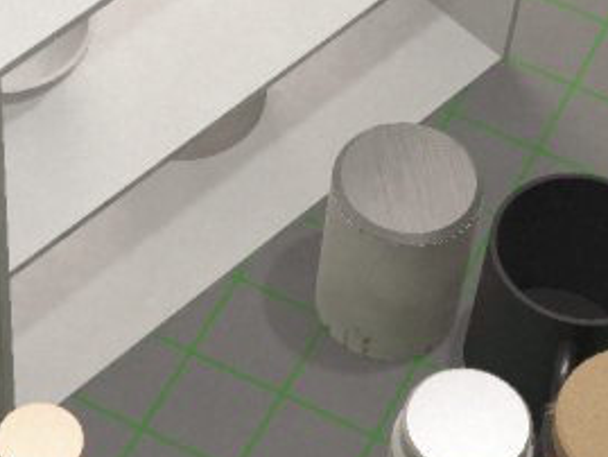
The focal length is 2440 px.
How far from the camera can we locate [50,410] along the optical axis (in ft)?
2.823

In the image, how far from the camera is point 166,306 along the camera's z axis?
1245 mm

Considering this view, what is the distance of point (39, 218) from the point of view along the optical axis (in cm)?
109.8

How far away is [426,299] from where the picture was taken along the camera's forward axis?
1197mm
